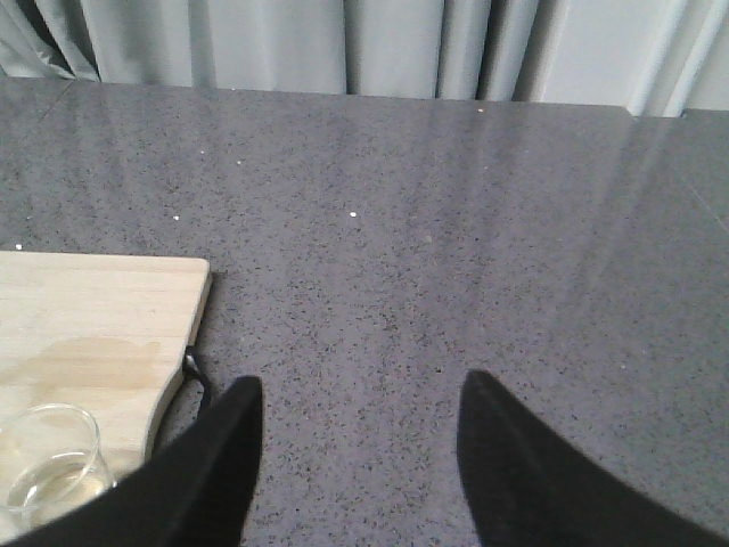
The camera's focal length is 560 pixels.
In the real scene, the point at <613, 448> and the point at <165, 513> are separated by 0.333 m, point to point.
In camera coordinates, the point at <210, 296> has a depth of 0.416 m.
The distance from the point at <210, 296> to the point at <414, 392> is 0.168 m.
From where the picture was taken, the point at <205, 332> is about 0.390 m away.
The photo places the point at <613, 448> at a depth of 0.341 m.
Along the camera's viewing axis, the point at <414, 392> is 0.363 m out.
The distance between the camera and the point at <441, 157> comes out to 0.590 m.
